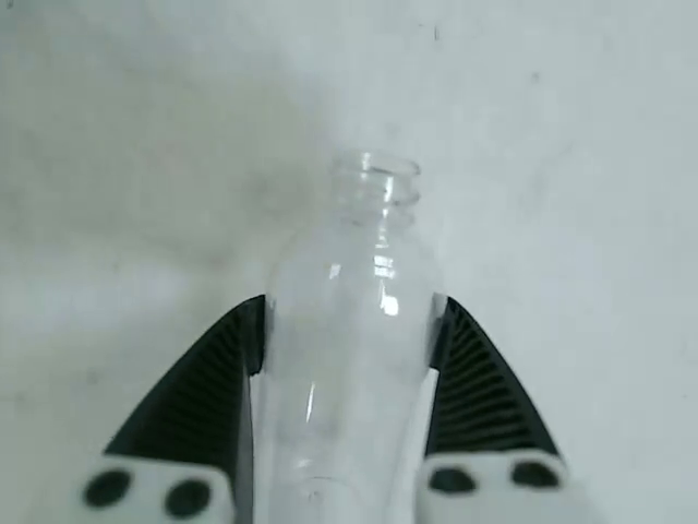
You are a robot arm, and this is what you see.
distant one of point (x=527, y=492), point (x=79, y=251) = point (x=79, y=251)
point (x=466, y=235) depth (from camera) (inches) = 6.2
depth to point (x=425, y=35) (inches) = 5.3
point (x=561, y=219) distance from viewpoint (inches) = 6.4
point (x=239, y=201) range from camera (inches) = 5.4
